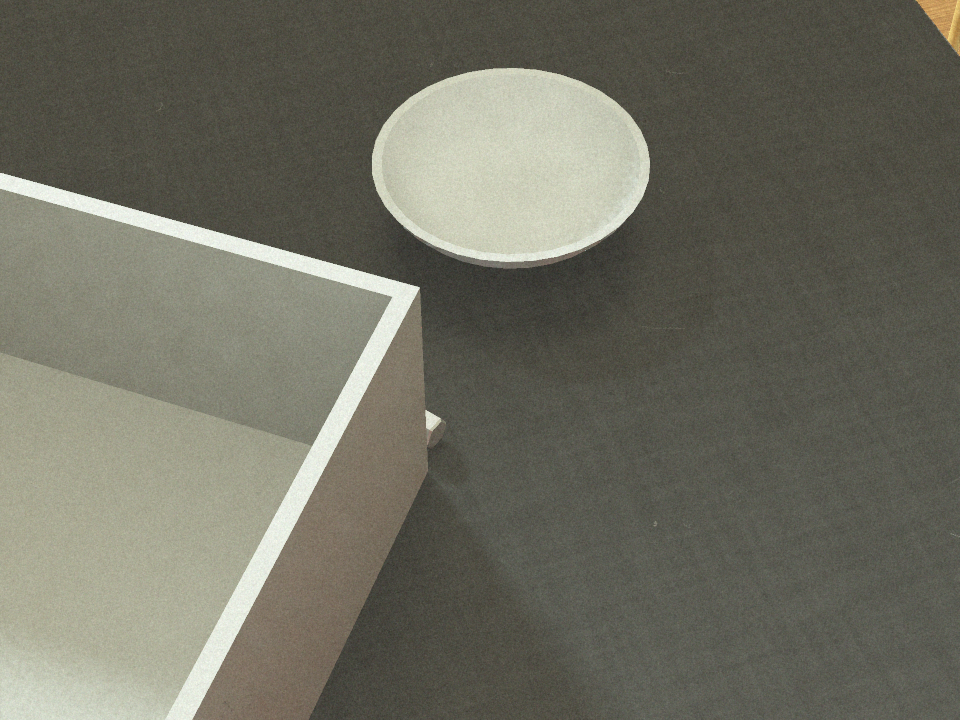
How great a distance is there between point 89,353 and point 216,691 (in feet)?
0.52

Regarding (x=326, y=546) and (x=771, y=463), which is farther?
(x=771, y=463)

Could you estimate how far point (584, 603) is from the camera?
0.46 meters

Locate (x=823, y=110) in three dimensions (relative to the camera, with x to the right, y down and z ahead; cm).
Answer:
(11.3, -8.2, 58.3)

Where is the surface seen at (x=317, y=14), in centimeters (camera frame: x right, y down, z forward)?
(-5.6, -11.9, 61.5)

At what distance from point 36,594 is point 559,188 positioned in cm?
20.3

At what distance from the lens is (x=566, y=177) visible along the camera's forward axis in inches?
21.94

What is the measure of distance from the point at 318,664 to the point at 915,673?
0.492 feet

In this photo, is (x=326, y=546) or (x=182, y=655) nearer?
(x=326, y=546)

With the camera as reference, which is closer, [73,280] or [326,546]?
[326,546]

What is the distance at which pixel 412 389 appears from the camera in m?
0.45

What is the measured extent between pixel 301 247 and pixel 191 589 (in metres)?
0.13

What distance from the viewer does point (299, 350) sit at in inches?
18.12

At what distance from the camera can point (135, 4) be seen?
61.9 centimetres

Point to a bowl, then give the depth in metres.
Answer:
(510, 167), 0.560 metres

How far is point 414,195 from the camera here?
54.8 cm

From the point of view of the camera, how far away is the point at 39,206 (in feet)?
1.49

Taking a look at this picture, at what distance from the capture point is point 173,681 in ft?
1.46
